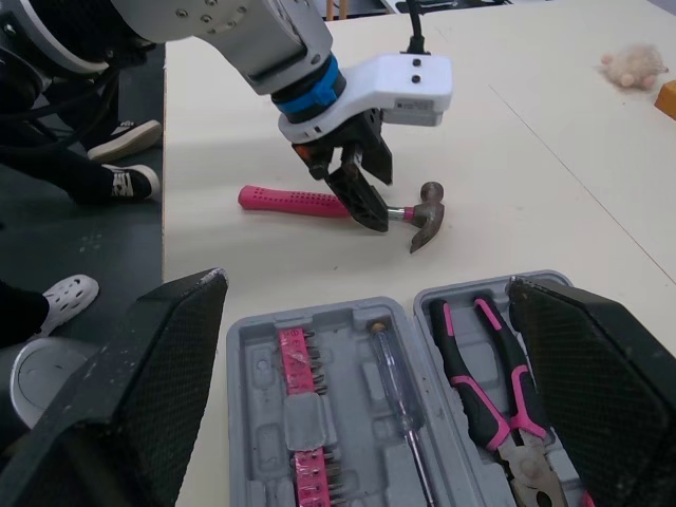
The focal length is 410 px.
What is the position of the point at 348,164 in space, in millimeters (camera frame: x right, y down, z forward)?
(7, -65, 292)

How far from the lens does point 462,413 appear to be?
240 mm

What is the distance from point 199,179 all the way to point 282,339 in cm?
20.6

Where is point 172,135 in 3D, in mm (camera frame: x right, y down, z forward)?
(-179, -130, 447)

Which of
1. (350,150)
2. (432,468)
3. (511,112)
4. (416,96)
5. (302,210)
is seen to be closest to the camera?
(432,468)

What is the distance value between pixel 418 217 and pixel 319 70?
0.143 m

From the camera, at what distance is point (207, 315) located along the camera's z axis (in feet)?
0.284

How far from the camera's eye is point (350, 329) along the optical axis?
0.280m

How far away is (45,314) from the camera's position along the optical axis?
0.977 meters

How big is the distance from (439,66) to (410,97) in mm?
33

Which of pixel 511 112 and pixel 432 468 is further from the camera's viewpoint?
pixel 511 112

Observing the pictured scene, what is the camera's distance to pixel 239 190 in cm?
38.6

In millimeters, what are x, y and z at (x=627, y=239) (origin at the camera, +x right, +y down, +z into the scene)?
(247, -14, 349)

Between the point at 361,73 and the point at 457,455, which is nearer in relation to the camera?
the point at 457,455

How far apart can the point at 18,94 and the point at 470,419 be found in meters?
0.328

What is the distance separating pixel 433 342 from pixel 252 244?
0.166 m

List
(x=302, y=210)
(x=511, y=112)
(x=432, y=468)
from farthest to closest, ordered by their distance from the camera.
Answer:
(x=511, y=112)
(x=302, y=210)
(x=432, y=468)

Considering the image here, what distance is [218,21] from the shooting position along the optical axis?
224 mm

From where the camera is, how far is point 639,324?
68mm

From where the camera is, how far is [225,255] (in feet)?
1.103

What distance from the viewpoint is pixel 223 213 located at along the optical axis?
0.368 meters

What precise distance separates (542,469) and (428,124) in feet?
0.711

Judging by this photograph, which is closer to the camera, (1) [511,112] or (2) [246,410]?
(2) [246,410]
